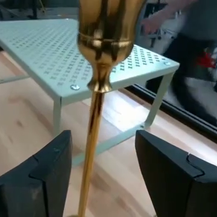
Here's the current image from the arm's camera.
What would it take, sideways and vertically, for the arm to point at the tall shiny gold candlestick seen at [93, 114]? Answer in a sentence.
I'd say 8 millimetres to the left and 15 millimetres up.
